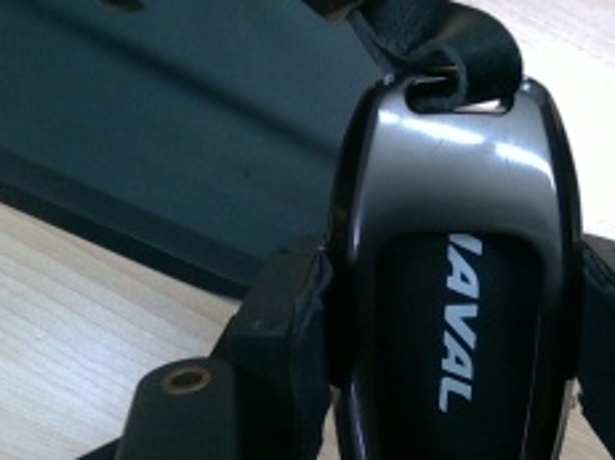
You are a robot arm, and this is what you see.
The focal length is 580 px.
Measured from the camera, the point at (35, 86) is 29.6 centimeters away.
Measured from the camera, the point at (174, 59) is 28.0 centimeters away.
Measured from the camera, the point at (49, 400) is 30.0 centimeters away.
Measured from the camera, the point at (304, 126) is 26.8 centimeters away.
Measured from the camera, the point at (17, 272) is 30.2 centimeters away.
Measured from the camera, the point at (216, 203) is 27.8 centimeters away.
